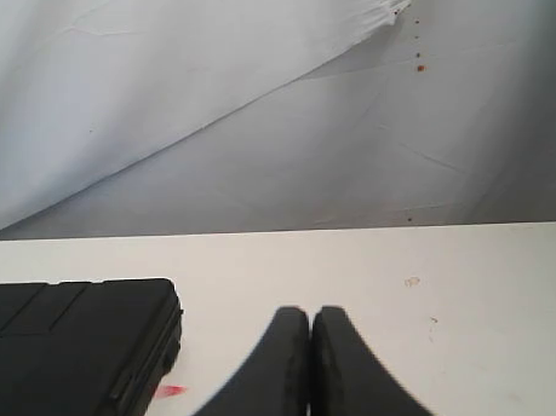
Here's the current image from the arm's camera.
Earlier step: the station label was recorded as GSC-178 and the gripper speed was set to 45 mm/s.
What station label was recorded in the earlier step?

The recorded station label was GSC-178.

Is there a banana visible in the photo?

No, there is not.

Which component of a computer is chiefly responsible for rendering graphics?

The graphics processing unit (GPU)

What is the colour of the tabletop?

White

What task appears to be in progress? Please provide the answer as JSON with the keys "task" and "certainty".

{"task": "unclear; the gripper is over a table with a dark, box-like object to the left", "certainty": "low"}

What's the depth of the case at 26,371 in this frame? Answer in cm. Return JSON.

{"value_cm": 41.5}

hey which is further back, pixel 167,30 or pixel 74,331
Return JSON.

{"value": "pixel 167,30"}

